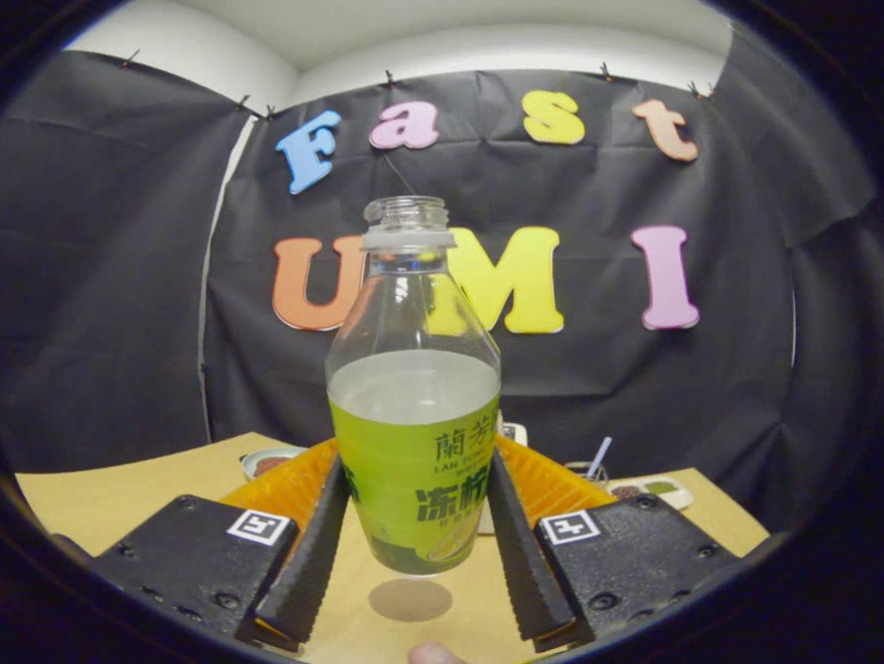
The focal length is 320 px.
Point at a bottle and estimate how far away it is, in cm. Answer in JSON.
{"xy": [415, 361], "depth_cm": 9.8}
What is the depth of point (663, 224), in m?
0.57
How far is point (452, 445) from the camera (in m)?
0.10
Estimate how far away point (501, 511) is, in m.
0.09
